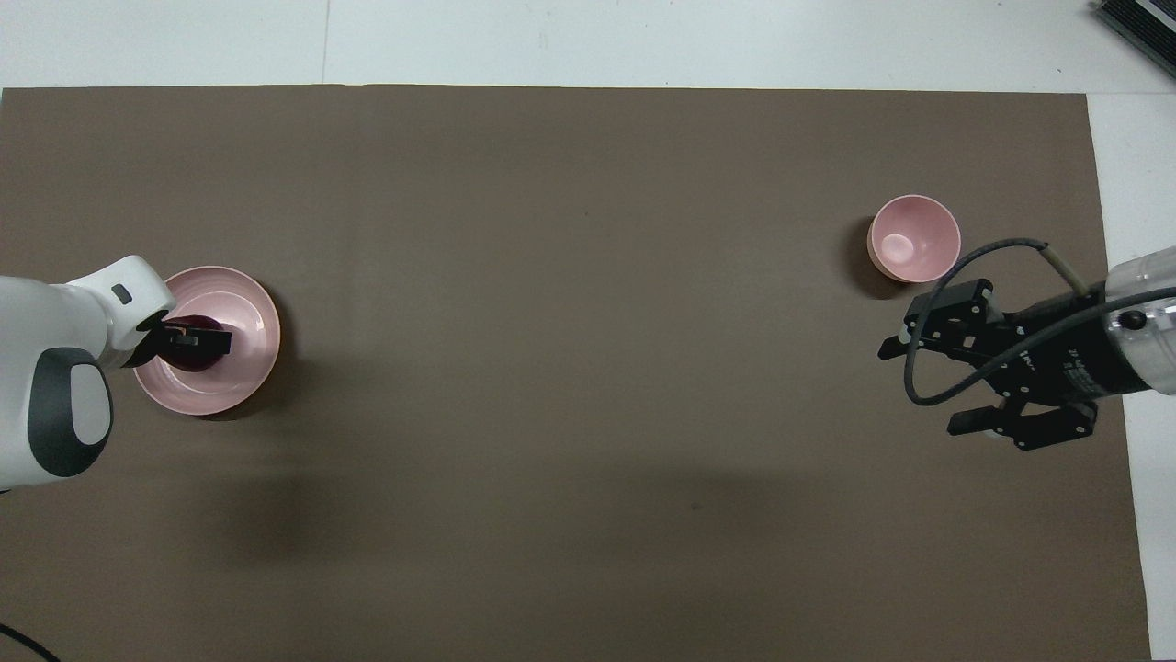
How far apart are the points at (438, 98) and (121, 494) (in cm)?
69.2
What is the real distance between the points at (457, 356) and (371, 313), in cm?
13.6
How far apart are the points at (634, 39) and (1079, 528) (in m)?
0.927
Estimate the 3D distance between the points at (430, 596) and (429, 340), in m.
0.339
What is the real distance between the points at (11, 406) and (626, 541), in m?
0.654
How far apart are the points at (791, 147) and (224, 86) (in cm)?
83.9
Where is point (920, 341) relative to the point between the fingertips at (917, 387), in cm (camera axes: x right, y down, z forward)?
-2.4, -4.1, -5.1
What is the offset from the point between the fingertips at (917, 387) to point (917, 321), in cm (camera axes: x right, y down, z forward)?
-3.3, -5.7, -6.3
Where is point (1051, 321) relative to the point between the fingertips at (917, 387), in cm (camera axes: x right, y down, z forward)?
2.3, -5.6, -12.7
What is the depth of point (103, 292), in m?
0.619
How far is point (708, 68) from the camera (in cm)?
94.1
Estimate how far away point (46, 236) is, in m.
0.894
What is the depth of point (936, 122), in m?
0.930
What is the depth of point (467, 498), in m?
0.850
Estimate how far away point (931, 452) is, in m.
0.861
